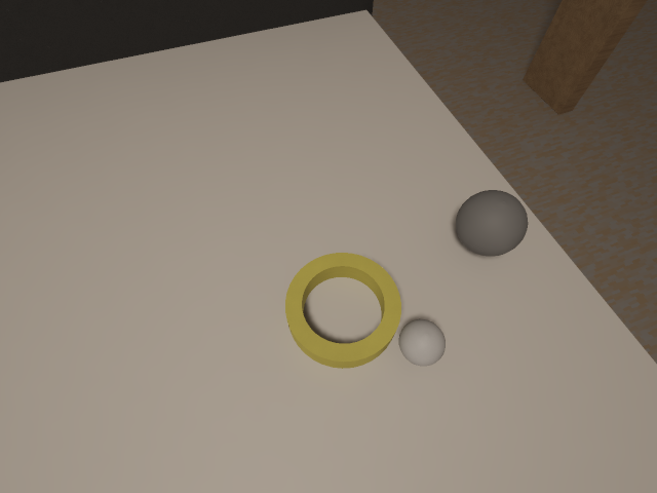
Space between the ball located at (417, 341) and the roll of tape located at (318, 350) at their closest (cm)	0.4 centimeters
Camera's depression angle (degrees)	59 degrees
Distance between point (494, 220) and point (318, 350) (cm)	19.9 centimeters
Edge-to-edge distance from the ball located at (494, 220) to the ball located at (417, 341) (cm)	9.0 centimeters
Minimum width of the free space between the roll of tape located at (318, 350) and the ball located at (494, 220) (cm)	8.5 centimeters
